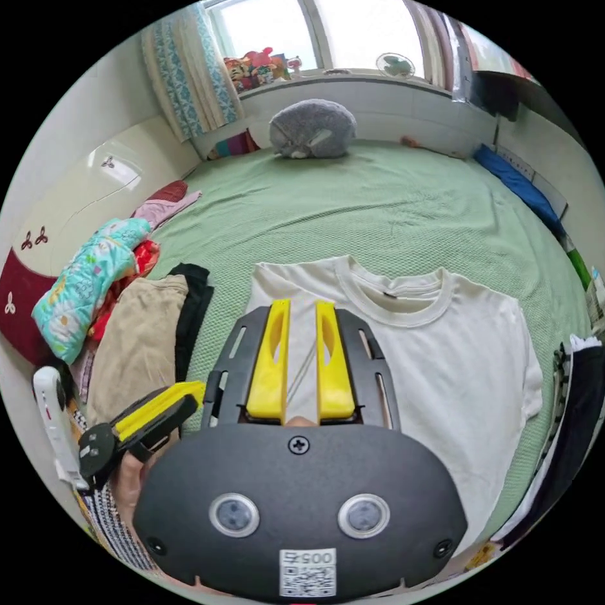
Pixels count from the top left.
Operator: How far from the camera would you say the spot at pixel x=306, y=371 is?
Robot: 20.9 centimetres
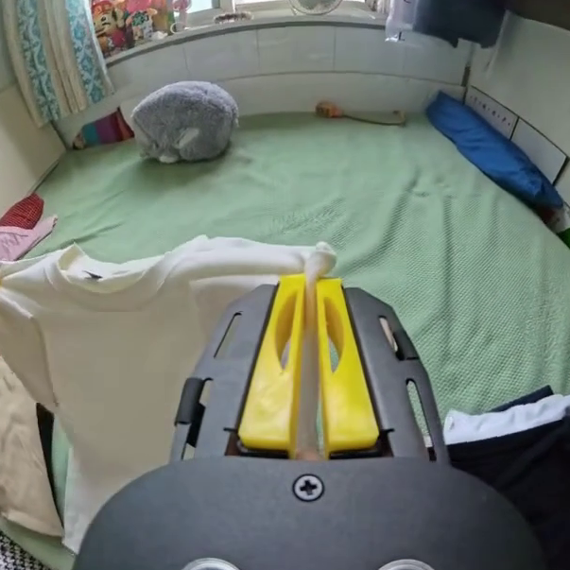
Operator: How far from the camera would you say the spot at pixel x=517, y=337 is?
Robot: 33.6 centimetres
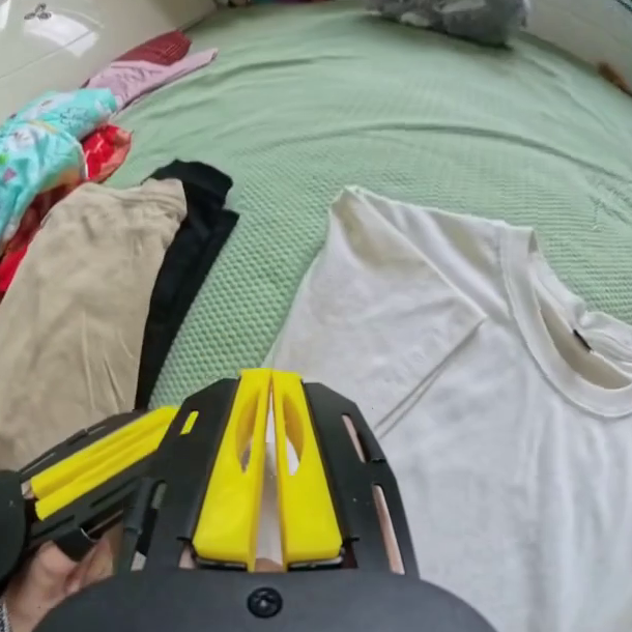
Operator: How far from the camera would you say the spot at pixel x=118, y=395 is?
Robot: 16.3 centimetres
